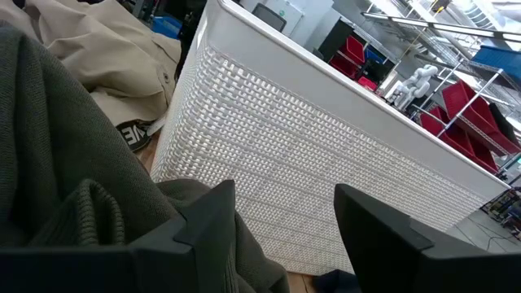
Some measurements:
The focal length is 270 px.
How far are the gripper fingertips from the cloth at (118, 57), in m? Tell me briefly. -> About 0.328m.
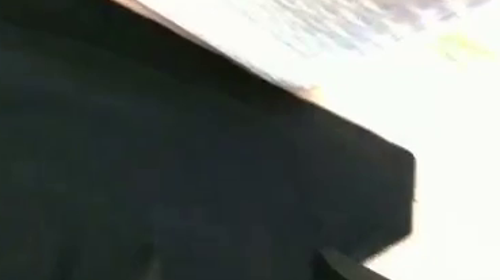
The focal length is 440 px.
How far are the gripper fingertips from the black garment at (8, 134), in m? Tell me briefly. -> About 0.114m.
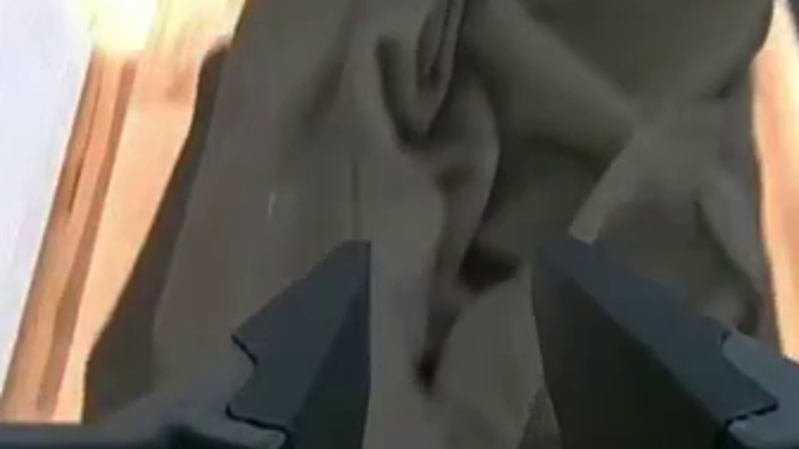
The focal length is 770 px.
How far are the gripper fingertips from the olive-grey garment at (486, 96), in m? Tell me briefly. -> About 0.258m.
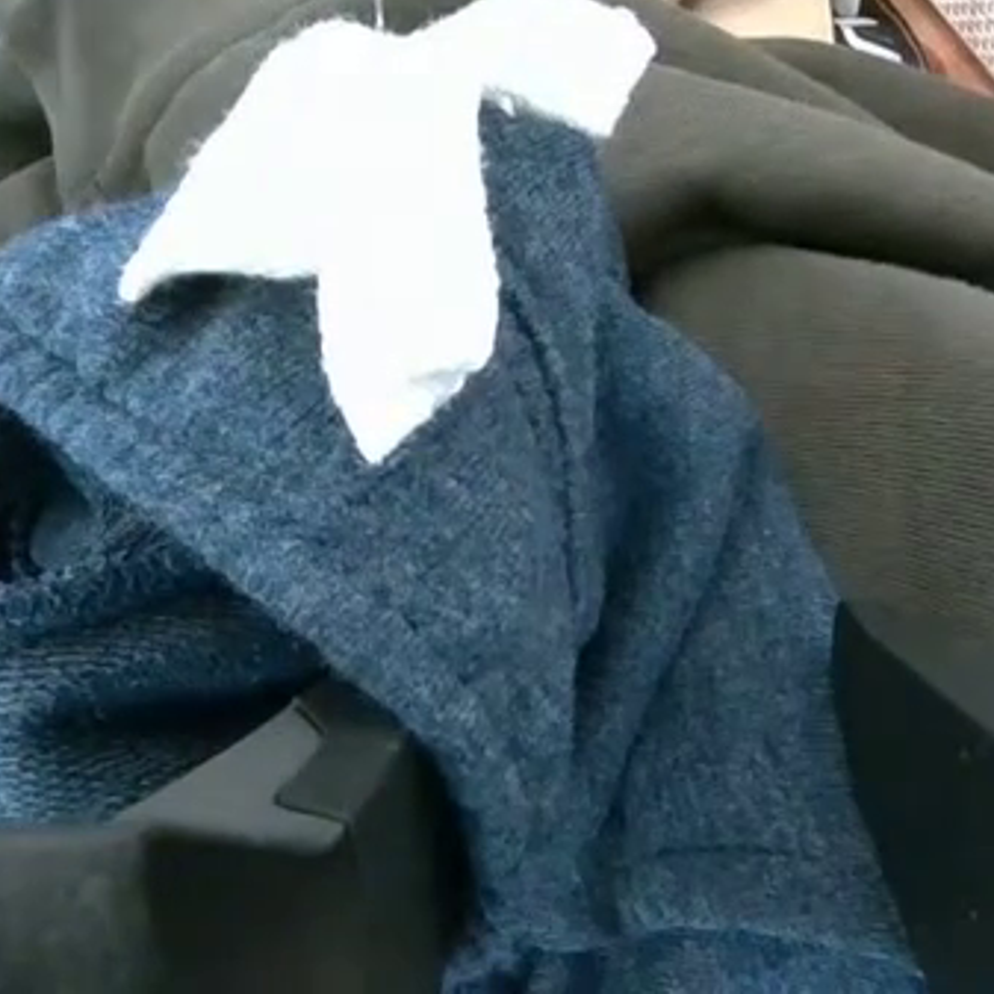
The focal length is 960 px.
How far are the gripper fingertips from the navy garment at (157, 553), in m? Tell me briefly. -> About 0.055m.
